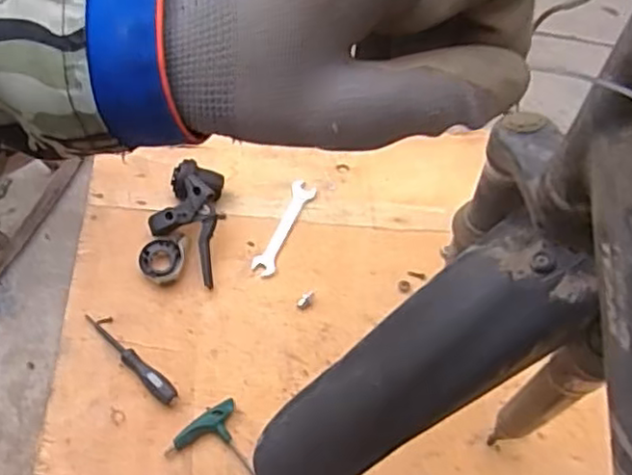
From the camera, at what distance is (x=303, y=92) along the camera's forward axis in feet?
0.687

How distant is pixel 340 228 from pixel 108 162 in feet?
1.065

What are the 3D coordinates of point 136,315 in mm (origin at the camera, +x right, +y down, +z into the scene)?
(-211, 92, 747)

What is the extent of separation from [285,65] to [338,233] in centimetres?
64.9

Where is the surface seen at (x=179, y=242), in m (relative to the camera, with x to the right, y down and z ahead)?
(-0.166, 0.006, 0.782)

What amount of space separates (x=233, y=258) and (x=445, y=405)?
420mm

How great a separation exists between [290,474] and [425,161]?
573 millimetres

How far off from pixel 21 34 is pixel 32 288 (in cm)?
62.1

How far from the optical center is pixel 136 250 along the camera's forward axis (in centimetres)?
78.4

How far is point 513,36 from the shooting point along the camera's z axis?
0.732 feet

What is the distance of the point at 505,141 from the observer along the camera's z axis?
382 millimetres

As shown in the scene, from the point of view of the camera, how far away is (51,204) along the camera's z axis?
81.6 cm

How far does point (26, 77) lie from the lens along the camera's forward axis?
0.722ft

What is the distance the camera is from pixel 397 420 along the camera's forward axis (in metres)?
0.437

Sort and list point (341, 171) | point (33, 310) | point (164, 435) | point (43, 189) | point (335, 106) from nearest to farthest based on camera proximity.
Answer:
point (335, 106)
point (164, 435)
point (33, 310)
point (43, 189)
point (341, 171)

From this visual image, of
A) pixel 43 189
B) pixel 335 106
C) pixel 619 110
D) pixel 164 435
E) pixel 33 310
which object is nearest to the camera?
pixel 335 106

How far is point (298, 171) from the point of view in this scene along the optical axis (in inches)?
35.58

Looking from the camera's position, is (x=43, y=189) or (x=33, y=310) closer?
(x=33, y=310)

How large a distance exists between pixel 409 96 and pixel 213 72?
0.063 m

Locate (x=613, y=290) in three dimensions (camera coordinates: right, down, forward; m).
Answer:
(0.118, 0.021, 0.297)

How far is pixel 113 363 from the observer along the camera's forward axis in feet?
2.338

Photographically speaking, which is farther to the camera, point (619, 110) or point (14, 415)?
point (14, 415)

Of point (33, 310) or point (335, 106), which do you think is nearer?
point (335, 106)
